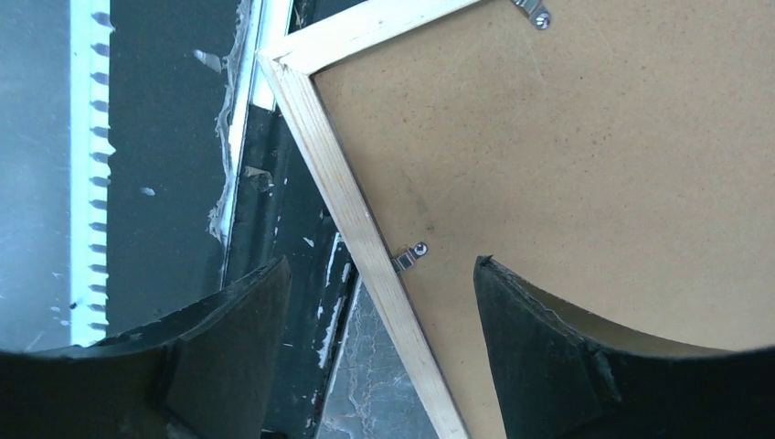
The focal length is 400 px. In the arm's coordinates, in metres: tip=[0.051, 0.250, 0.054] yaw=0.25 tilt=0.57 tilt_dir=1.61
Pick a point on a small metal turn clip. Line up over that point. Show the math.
Small metal turn clip: pixel (408, 258)
Spot straight below the gripper: (373, 235)
Gap right in the picture ≈ 0.017 m
Gap up in the picture ≈ -0.015 m
Picture right, in the arm's axes = (cos(yaw), sin(yaw)) = (cos(0.25), sin(0.25)) = (0.969, 0.247)
Picture up, in the arm's axes = (-sin(yaw), cos(yaw)) = (-0.247, 0.969)
Move = gap right · picture right + gap up · picture up = 0.017 · (0.969, 0.247) + (-0.015) · (-0.247, 0.969) = (0.020, -0.010) m
Target = tip + move = (0.051, 0.250) + (0.020, -0.010) = (0.071, 0.240) m
Length of the move = √(0.020² + (-0.010)²) = 0.022 m
Lined up to begin with (within 0.02 m)? 0.022 ≥ 0.02, so no
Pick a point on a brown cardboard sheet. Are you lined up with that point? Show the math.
Brown cardboard sheet: pixel (557, 150)
Spot straight below the gripper: (373, 235)
Gap right in the picture ≈ 0.087 m
Gap up in the picture ≈ 0.035 m
Picture right, in the arm's axes = (cos(yaw), sin(yaw)) = (cos(0.25), sin(0.25)) = (0.969, 0.247)
Picture up, in the arm's axes = (-sin(yaw), cos(yaw)) = (-0.247, 0.969)
Move = gap right · picture right + gap up · picture up = 0.087 · (0.969, 0.247) + 0.035 · (-0.247, 0.969) = (0.076, 0.055) m
Target = tip + move = (0.051, 0.250) + (0.076, 0.055) = (0.127, 0.305) m
Length of the move = √(0.076² + 0.055²) = 0.094 m
Lined up (within 0.02 m)? 0.094 ≥ 0.02, so no
